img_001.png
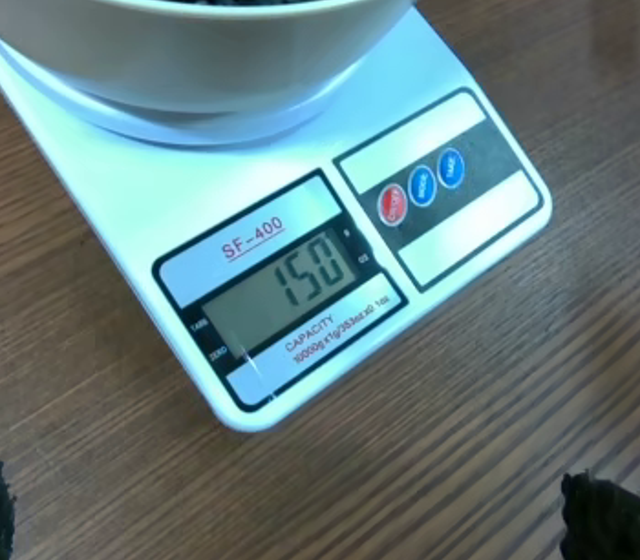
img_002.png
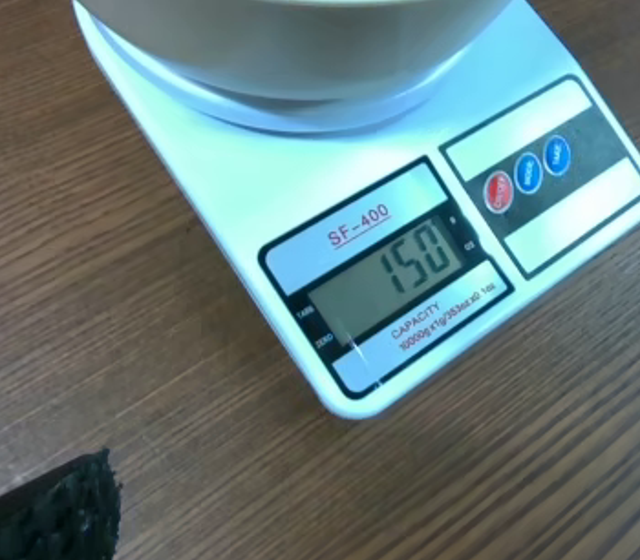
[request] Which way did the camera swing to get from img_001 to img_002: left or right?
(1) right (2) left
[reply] (2) left
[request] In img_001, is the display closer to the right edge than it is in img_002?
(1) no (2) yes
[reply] (1) no
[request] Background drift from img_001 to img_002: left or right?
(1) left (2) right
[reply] (2) right
